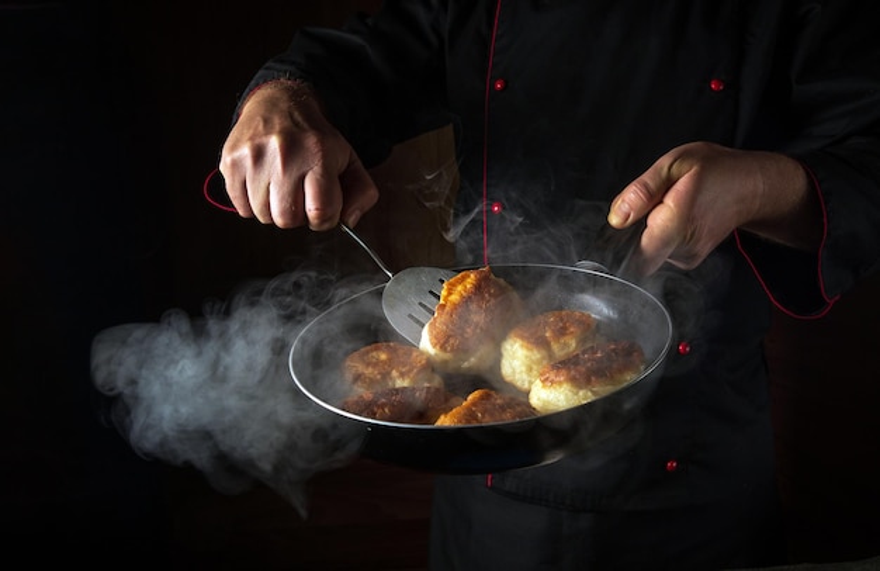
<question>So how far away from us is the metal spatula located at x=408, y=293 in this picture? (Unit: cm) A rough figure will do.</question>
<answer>About 98 centimetres</answer>
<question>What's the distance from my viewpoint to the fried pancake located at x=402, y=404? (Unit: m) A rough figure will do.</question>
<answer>About 0.87 metres</answer>
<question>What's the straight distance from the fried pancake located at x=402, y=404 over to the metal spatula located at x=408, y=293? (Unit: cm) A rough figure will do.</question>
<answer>About 13 centimetres</answer>
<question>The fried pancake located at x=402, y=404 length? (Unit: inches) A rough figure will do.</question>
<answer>About 3 inches</answer>
